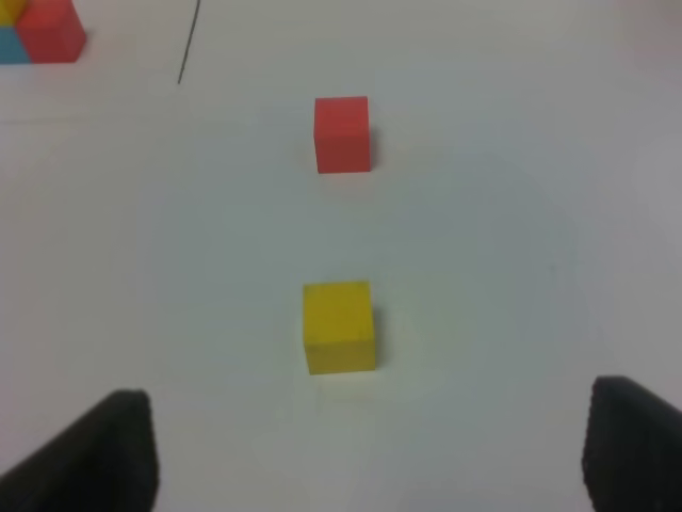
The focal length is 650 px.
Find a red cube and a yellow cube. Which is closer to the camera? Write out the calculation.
Red cube: pixel (342, 117), depth ≈ 47.2 cm
Yellow cube: pixel (339, 346), depth ≈ 37.1 cm
Comparison: 37.1 < 47.2
Answer: yellow cube
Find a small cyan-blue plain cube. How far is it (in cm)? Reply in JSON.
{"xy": [13, 53], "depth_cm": 57.7}
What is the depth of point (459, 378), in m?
0.389
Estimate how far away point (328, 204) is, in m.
0.481
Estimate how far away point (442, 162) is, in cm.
50.2
